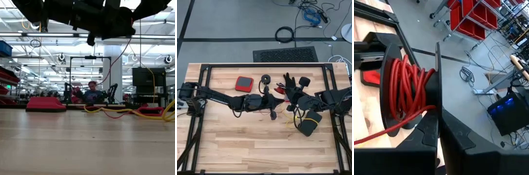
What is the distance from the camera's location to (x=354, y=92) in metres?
0.37

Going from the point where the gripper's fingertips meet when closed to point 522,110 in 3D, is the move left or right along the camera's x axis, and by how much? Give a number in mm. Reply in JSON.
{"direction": "right", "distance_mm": 1094}

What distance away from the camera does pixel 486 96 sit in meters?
2.89

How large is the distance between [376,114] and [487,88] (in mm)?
2682

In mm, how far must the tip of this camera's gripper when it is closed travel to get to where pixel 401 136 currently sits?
313

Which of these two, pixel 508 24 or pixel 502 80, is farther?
pixel 508 24

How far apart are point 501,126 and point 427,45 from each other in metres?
1.68

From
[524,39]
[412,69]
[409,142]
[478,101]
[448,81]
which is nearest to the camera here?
[409,142]

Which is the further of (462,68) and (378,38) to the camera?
(462,68)

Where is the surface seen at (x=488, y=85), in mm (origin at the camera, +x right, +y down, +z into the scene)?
(931, -43, 3262)

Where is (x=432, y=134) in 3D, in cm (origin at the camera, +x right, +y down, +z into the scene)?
(-0.4, 2.0, 6.8)

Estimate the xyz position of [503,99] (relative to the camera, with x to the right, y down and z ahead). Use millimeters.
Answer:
(928, 189, 2497)

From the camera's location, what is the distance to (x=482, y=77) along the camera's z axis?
3287 millimetres

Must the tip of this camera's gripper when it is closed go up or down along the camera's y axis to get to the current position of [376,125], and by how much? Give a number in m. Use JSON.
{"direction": "down", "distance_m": 0.071}

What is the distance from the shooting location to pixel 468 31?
3.30m

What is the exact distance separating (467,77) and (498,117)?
825 mm

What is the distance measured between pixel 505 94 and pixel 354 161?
345.5cm

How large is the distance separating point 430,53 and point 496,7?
1673mm

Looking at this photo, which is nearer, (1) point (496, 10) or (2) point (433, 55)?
(2) point (433, 55)

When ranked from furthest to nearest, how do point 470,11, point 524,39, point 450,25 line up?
point 524,39 > point 450,25 > point 470,11

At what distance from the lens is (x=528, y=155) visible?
0.04 meters

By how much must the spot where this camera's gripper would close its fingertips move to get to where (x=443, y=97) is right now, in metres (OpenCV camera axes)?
(0.017, 0.108, 1.908)

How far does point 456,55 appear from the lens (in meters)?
3.11

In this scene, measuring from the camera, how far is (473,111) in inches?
90.78

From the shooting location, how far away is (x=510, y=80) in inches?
100.25

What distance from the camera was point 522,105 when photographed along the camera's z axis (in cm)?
226.3

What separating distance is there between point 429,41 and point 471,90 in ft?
3.63
